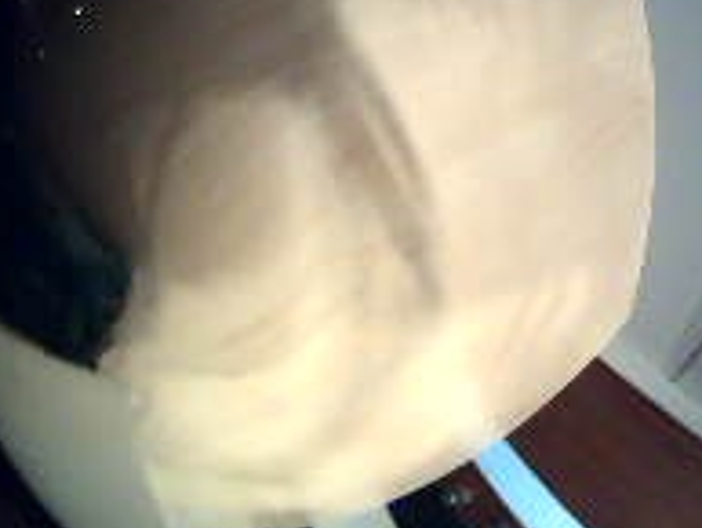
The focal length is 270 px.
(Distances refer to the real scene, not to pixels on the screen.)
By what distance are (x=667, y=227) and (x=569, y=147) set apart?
2.619 feet

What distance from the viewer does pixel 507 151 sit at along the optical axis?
0.054 meters

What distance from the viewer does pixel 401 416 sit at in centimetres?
10.9

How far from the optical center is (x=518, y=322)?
0.312 feet

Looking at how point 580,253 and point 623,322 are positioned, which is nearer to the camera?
point 580,253

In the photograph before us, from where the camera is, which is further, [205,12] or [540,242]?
[540,242]

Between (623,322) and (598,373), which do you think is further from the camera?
(598,373)

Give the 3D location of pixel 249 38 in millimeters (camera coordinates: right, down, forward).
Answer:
(-19, -34, 34)

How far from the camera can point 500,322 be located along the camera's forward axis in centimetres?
9.1

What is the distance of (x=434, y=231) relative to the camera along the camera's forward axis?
0.206 ft

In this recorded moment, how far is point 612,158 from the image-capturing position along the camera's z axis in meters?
0.065

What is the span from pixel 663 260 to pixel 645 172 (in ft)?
2.699

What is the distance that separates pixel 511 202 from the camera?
63 mm

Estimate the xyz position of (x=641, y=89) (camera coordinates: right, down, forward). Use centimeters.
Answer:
(11.3, -6.2, 5.1)

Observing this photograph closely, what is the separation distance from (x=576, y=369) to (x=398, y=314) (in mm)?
207

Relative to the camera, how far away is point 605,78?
1.83 inches

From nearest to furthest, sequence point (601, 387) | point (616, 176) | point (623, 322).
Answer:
point (616, 176)
point (623, 322)
point (601, 387)

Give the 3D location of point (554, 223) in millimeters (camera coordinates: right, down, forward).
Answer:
(66, -10, 72)

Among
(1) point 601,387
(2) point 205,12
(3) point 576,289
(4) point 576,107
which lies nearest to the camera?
(2) point 205,12

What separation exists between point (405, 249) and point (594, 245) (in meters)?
0.093

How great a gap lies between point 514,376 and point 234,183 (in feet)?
0.483

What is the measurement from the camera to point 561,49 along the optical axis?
0.040 meters

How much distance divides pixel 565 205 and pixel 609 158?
0.030 m
